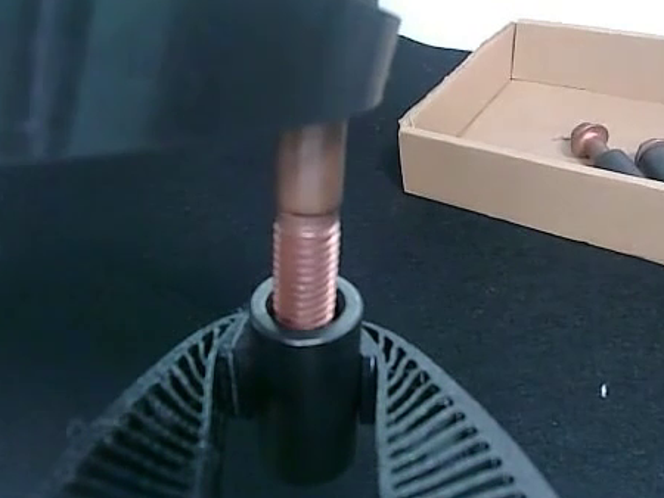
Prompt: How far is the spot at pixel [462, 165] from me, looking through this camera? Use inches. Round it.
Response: About 13 inches.

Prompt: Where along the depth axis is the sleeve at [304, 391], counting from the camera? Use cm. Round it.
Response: About 11 centimetres.

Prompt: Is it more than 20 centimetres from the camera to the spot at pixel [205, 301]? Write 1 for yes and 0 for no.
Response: 1

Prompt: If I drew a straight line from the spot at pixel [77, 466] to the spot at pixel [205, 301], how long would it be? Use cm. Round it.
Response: About 23 centimetres.

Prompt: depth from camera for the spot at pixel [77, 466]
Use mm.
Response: About 88 millimetres.

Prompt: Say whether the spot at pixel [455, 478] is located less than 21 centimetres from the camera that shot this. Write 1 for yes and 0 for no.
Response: 1

